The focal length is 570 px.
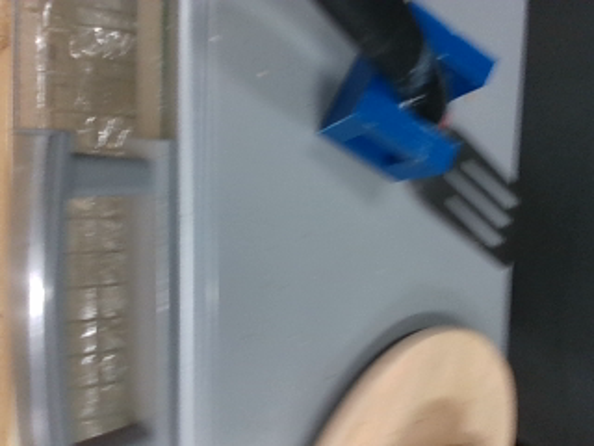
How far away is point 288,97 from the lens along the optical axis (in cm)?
22.1

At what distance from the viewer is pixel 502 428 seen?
28.5cm

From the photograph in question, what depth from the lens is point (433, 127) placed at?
20.4 cm

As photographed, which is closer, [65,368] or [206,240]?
[65,368]

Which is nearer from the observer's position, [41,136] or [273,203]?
[41,136]

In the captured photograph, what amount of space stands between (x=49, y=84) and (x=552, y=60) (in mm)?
364

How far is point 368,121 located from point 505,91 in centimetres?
12.9

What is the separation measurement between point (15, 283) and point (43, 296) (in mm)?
11

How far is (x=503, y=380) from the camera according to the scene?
28.2 centimetres

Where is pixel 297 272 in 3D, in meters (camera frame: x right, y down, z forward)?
(-0.003, 0.021, 0.232)

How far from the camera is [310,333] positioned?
238 millimetres

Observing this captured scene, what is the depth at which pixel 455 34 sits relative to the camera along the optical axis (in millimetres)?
205

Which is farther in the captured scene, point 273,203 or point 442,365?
point 442,365

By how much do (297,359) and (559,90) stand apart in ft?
1.078

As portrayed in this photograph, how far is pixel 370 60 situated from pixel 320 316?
0.110 metres

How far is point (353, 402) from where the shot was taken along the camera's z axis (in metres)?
0.234

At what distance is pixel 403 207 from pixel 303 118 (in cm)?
6.6

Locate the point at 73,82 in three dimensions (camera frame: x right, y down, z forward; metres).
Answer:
(-0.115, -0.068, 0.283)

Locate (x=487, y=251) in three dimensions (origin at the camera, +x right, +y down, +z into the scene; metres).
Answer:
(0.094, 0.016, 0.294)

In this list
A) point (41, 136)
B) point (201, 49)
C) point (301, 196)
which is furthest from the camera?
point (301, 196)

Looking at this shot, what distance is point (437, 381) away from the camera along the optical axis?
0.256m

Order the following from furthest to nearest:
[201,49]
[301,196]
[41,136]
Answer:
[301,196], [201,49], [41,136]

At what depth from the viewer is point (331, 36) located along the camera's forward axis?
0.229 m
